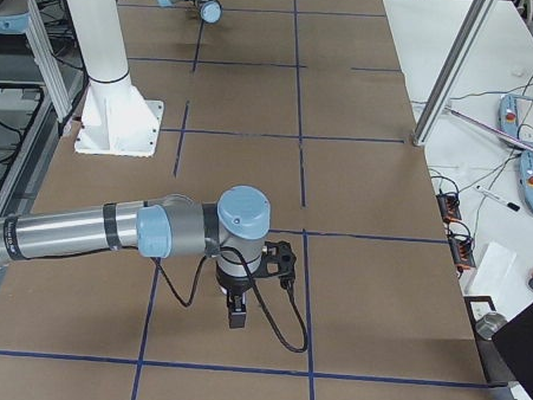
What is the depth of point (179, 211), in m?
0.628
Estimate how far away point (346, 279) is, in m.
1.155
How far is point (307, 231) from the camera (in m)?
1.248
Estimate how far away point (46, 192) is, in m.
1.320
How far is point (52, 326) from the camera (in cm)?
107.8
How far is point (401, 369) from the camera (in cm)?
101.6
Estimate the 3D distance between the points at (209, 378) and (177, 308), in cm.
19.6
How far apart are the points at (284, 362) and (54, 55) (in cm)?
108.9
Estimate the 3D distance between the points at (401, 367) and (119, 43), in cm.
111.0
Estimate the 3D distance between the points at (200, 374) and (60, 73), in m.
0.984
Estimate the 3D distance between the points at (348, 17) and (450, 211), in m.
1.054
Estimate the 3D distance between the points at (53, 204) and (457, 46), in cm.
120.9
